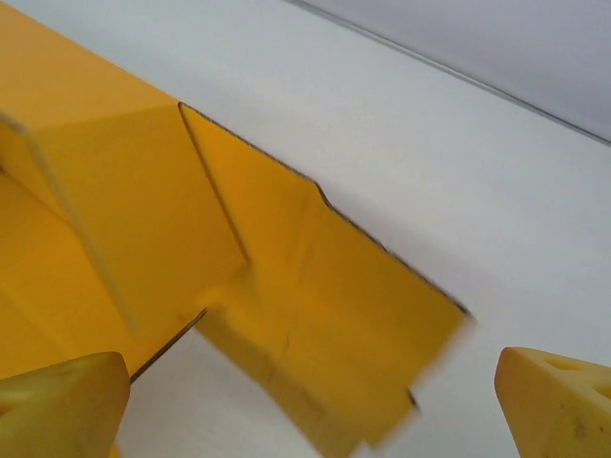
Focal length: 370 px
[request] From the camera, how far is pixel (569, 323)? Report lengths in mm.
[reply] 303 mm.
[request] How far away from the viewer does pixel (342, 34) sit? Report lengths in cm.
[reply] 46.0 cm.
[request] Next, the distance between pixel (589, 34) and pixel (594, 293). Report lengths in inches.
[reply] 10.7 in.
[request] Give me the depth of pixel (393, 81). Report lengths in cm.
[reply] 43.0 cm.
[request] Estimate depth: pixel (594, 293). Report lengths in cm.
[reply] 32.6 cm.
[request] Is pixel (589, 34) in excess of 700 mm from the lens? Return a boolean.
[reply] False
